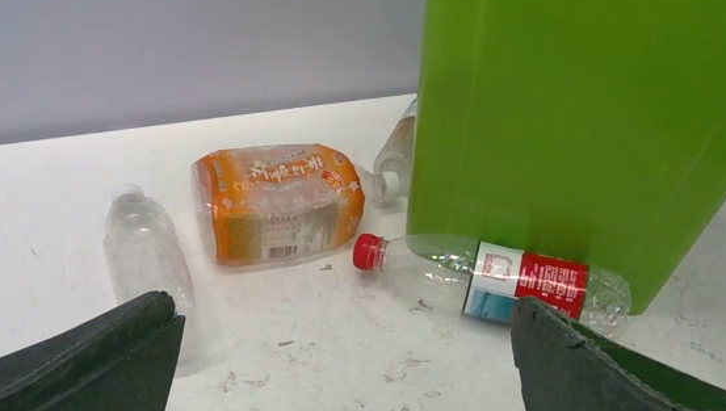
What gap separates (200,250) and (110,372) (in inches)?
17.33

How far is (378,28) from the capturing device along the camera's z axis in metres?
0.715

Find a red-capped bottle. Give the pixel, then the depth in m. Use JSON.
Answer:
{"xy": [491, 280], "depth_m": 0.453}

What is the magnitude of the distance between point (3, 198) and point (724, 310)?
711 mm

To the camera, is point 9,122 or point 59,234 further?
point 9,122

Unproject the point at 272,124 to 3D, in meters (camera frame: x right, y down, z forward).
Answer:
(-0.111, -0.099, 0.704)

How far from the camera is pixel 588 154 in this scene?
0.415m

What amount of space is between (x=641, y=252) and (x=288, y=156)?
322 mm

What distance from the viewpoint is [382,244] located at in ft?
1.645

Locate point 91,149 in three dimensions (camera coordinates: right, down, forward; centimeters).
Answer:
(-30.7, -6.3, 64.4)

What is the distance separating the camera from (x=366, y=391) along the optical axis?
0.432 m

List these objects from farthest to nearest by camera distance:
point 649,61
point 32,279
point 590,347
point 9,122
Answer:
1. point 9,122
2. point 32,279
3. point 649,61
4. point 590,347

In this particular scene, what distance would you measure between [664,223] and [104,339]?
431 mm

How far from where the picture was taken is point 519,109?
410mm

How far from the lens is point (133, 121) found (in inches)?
26.99

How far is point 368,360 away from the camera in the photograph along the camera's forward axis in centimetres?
45.5

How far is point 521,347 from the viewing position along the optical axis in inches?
5.42

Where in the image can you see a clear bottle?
[147,254]

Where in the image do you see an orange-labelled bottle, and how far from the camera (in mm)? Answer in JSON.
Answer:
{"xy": [276, 201], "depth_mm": 503}

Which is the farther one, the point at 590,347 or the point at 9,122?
the point at 9,122
